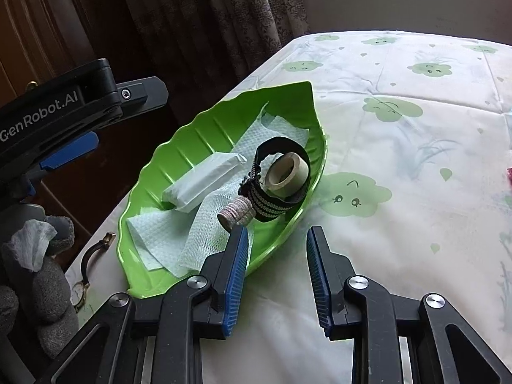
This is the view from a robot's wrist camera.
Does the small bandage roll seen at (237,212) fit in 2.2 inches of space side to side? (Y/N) Y
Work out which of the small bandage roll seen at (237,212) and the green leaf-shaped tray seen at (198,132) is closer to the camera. the small bandage roll
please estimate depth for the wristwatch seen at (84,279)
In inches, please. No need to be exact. about 8 inches
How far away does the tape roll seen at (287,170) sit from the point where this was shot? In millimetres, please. about 214 millimetres
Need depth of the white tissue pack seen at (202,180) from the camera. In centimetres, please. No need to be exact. about 21 centimetres
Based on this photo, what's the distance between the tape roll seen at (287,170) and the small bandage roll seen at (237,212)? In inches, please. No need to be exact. about 3 inches
